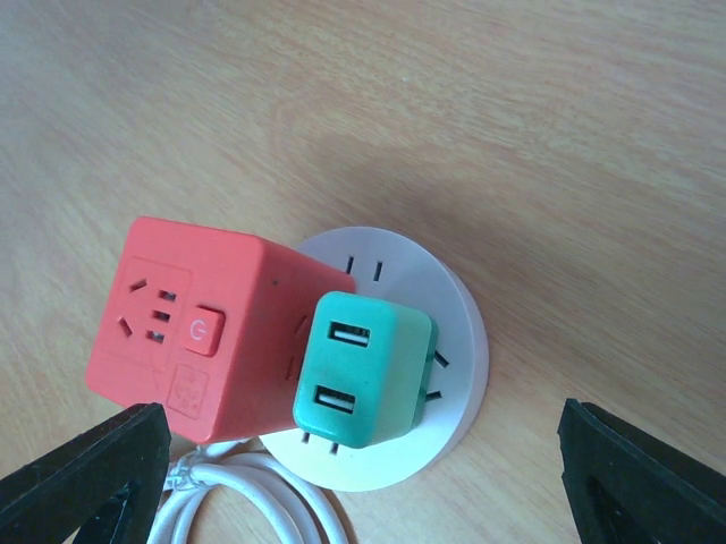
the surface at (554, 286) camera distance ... 17 cm
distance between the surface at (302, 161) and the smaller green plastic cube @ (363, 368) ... 15 cm
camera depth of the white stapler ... white stapler not found
